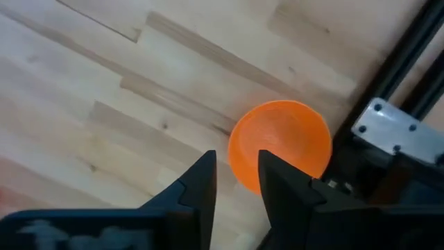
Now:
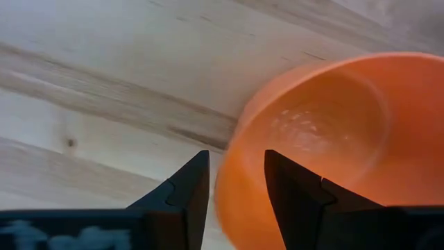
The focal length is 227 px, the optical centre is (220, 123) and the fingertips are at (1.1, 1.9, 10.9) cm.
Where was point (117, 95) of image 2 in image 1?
[192, 107]
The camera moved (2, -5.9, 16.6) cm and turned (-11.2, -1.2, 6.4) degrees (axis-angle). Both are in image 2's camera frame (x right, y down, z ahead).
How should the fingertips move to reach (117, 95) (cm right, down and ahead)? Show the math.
Same point in image 1: (192, 107)
Lens distortion: small
Corrected for the turn = (192, 107) rotated by (11.2, 1.2, -6.4) degrees = (192, 64)
Shift in x = 192 - 117 = 75 px
Pixels from centre = 192 - 220 = -28 px
Depth = (focal length * move right - pixels from centre * move ahead) / shift = (227 * 2 - (-28) * 16.6) / 75 = (454 - (-464.8)) / 75 = 918.8 / 75 = 12.3 cm
Right of the camera = (x - centre x) * depth / focal length = (117 - 220) * 12.3 / 227 = -5.6 cm
Down from the camera = (y - centre y) * depth / focal length = (95 - 123) * 12.3 / 227 = -1.5 cm
From the fingertips = (right, down, depth) - fingertips = (-5.6, -1.5, 12.3) - (1.1, 1.9, 10.9) = (-6.7, -3.4, 1.4) cm
Between the fingers? no
